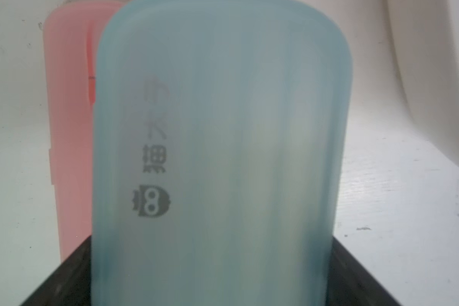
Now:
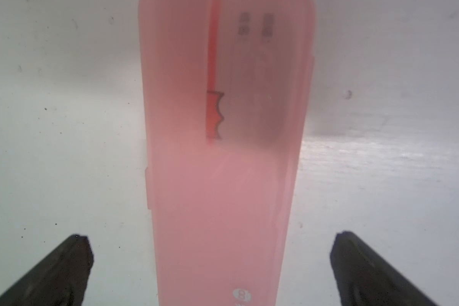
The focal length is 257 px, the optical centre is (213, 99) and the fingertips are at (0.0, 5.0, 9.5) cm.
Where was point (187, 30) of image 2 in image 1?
[75, 41]
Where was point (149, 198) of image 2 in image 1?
[52, 176]
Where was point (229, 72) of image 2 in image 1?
[101, 62]
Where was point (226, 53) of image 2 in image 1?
[98, 51]
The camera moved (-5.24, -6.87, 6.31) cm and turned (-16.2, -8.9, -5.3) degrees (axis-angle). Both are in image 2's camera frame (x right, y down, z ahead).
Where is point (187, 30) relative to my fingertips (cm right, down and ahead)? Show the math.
In image 1: (75, 41)
Lens distortion: small
Corrected for the turn = (75, 41) rotated by (16.2, 8.9, 5.3) degrees = (120, -47)
Parallax in y = -47 - 30 = -77 px
Pixels from centre = -47 - 99 = -146 px
Depth = (focal length * move down - pixels from centre * move ahead) / parallax = (257 * (-6.87) - (-146) * 6.31) / (-77) = (-1765.59 - (-921.26)) / (-77) = -844.33 / (-77) = 11.0 cm
Right of the camera: about -1.1 cm
Down from the camera: about -2.8 cm
From the fingertips = (right, down, depth) - fingertips = (-1.1, -2.8, 11.0) - (0.0, 5.0, 9.5) = (-1.1, -7.8, 1.5) cm
Between the fingers? no
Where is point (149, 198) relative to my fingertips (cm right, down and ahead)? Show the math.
In image 1: (52, 176)
Lens distortion: small
Corrected for the turn = (52, 176) rotated by (16.2, 8.9, 5.3) degrees = (105, 87)
Parallax in y = 87 - 198 = -111 px
Pixels from centre = 87 - 99 = -12 px
Depth = (focal length * move down - pixels from centre * move ahead) / parallax = (257 * (-6.87) - (-12) * 6.31) / (-111) = (-1765.59 - (-75.72)) / (-111) = -1689.87 / (-111) = 15.2 cm
Right of the camera: about -3.8 cm
Down from the camera: about 5.5 cm
From the fingertips = (right, down, depth) - fingertips = (-3.8, 5.5, 15.2) - (0.0, 5.0, 9.5) = (-3.8, 0.5, 5.7) cm
Between the fingers? no
